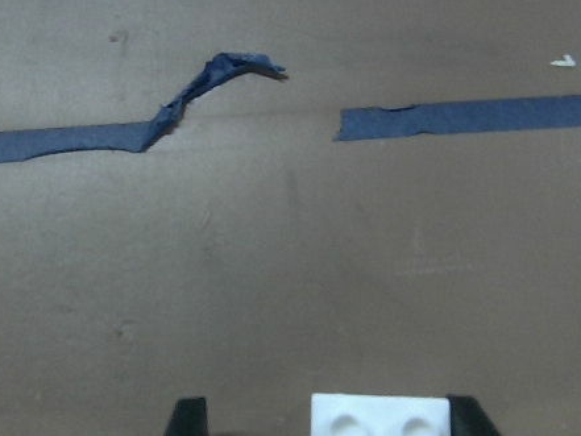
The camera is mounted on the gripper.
Estimate how far from the lens the spot at (262, 96) is.
I'd say 0.186 meters.
If I'm looking through this camera, how far away is the spot at (273, 40)?
The spot at (273, 40) sits about 0.191 meters away.
Which of these two is further from the camera: the spot at (546, 261), the spot at (202, 5)?
the spot at (202, 5)
Estimate depth: the spot at (190, 358).
That's 0.166 meters.
i need the depth for the spot at (272, 335)
0.167 meters from the camera.
